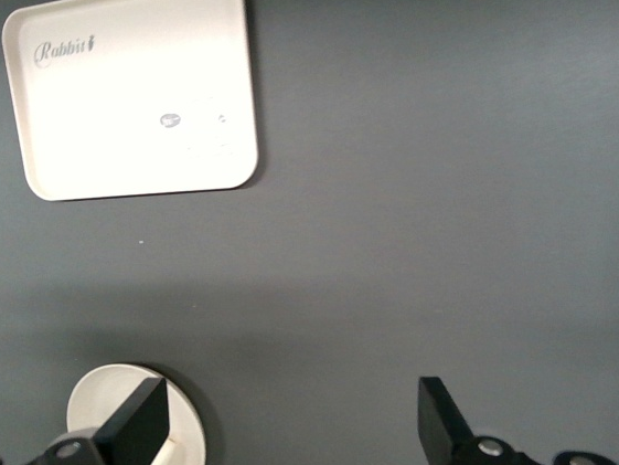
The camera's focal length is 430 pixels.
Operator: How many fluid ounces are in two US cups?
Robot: 16 fluid ounces
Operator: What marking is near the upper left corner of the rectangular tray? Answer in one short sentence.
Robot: The word "Rabbit" is printed there in grey decorative lettering.
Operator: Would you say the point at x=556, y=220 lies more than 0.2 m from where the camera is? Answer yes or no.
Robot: yes
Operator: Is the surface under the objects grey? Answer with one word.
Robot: Yes
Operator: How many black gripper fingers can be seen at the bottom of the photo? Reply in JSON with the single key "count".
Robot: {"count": 2}
